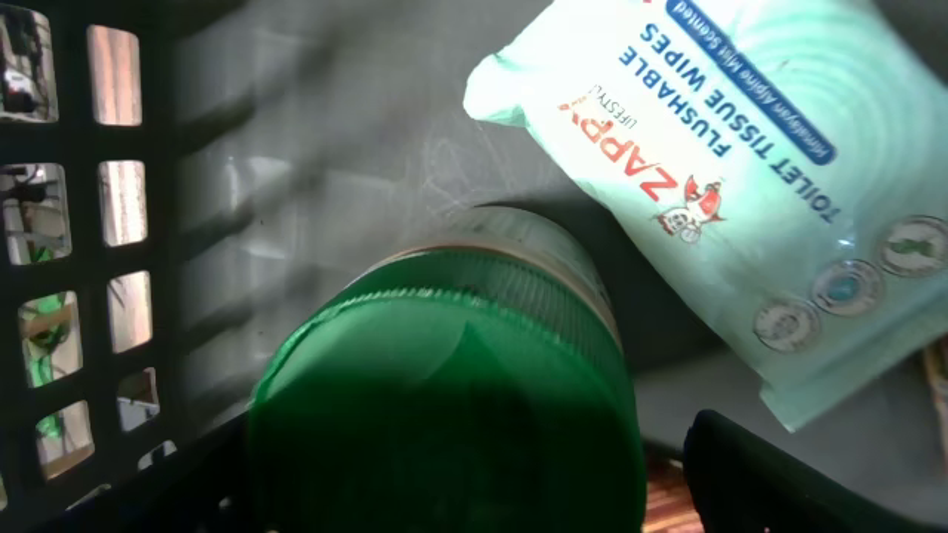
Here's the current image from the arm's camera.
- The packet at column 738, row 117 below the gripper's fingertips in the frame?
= no
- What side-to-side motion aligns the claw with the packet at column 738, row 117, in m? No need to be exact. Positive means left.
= -0.06
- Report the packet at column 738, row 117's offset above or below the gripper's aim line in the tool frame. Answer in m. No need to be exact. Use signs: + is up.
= 0.05
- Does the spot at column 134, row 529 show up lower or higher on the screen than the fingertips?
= lower
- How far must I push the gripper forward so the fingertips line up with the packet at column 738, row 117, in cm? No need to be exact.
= 4
